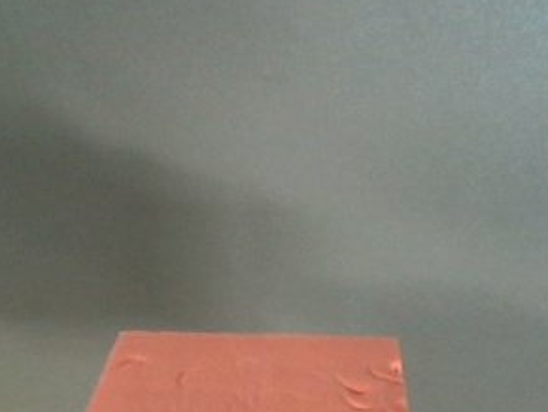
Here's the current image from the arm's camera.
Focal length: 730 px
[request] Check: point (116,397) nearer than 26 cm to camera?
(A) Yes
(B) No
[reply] A
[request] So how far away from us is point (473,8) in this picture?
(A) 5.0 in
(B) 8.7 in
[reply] B
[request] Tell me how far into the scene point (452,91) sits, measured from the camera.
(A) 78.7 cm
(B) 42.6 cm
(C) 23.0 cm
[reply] C
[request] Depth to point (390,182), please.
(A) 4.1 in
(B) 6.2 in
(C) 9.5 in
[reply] C
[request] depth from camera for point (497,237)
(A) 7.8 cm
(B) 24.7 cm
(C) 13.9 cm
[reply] B
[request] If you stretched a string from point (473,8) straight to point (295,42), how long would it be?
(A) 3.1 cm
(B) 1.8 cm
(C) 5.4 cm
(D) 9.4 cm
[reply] C
